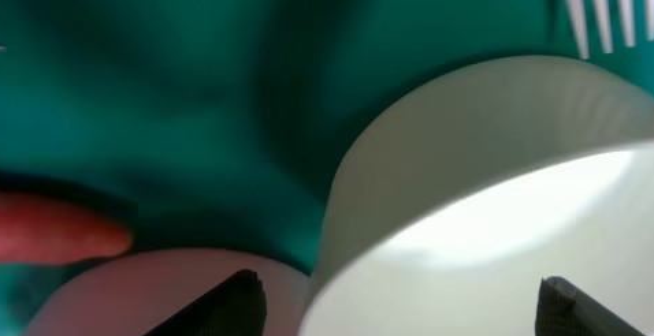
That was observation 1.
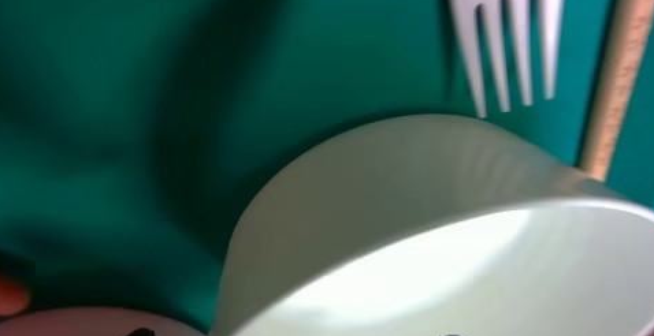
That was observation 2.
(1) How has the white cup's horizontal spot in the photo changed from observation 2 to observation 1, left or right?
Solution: right
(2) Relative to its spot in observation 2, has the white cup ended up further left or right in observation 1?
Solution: right
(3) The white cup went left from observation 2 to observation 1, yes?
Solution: no
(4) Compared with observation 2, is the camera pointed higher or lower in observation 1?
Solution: lower
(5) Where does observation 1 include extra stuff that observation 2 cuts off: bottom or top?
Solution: bottom
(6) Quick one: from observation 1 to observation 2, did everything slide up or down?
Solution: down
